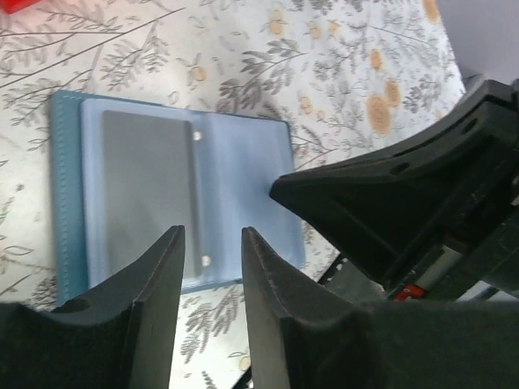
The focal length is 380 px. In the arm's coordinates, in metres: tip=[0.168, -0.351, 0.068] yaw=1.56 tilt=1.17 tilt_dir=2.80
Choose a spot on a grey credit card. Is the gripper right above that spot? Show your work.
Grey credit card: pixel (148, 142)
Going straight down, the gripper lands at: (142, 239)
Gap right in the picture ≈ -0.005 m
Gap up in the picture ≈ 0.050 m
Picture right, in the arm's axes = (cos(yaw), sin(yaw)) = (cos(1.56), sin(1.56)) = (0.011, 1.000)
Picture up, in the arm's axes = (-sin(yaw), cos(yaw)) = (-1.000, 0.011)
Move = gap right · picture right + gap up · picture up = -0.005 · (0.011, 1.000) + 0.050 · (-1.000, 0.011) = (-0.050, -0.004) m
Goal = tip + move = (0.168, -0.351) + (-0.050, -0.004) = (0.118, -0.355) m
Length of the move = √((-0.050)² + (-0.004)²) = 0.050 m
Lined up (within 0.02 m)? 0.050 ≥ 0.02, so no
